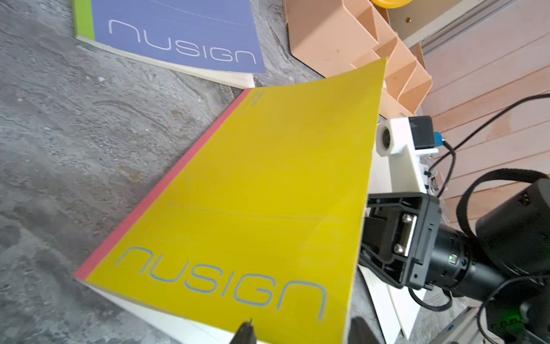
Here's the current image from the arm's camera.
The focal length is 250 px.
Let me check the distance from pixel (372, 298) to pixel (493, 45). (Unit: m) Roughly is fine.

0.75 meters

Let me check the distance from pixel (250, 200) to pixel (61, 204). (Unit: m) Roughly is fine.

0.11 meters

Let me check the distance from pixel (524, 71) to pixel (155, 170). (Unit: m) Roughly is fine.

0.85 meters

